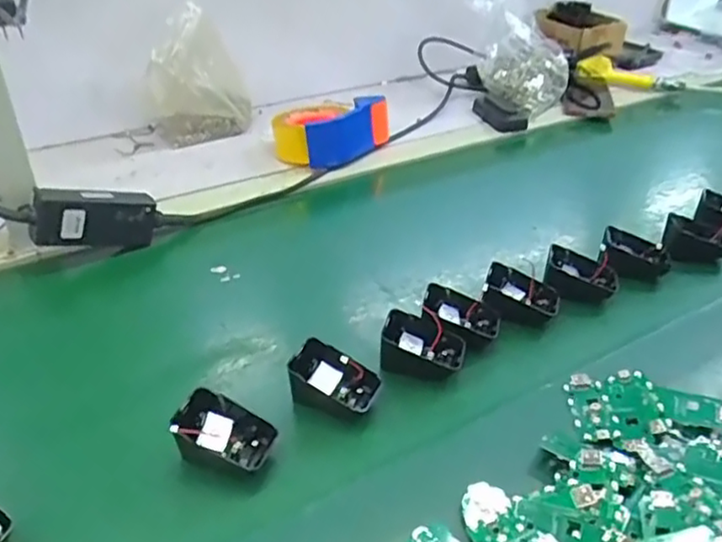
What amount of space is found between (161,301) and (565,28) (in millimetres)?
839

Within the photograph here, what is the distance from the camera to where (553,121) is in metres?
0.996

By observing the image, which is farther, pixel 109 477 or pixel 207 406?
pixel 109 477

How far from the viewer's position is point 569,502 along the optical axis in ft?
1.339

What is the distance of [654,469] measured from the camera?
43.4cm

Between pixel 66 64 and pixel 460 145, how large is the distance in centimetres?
56.3

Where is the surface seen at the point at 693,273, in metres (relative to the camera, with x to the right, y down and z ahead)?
(0.343, 0.003, 0.665)

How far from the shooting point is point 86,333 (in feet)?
2.353

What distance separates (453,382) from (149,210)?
1.185 feet

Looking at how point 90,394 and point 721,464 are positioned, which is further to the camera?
point 90,394

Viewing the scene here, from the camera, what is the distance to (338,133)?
82.7cm

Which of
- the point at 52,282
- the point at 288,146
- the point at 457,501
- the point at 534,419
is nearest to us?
the point at 457,501

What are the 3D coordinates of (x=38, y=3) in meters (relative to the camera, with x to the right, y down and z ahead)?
(-0.434, -0.359, 0.868)

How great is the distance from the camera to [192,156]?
0.877 metres

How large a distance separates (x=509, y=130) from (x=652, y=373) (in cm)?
52.5

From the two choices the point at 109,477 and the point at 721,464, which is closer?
the point at 721,464

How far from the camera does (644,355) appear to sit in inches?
22.25

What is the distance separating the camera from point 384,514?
1.387 ft

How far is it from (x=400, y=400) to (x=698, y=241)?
1.251 ft

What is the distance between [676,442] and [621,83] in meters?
0.841

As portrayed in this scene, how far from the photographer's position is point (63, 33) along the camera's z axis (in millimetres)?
894

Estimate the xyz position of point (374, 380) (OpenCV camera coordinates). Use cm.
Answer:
(1.1, 8.6, 50.7)

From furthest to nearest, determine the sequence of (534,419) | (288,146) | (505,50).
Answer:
(505,50)
(288,146)
(534,419)
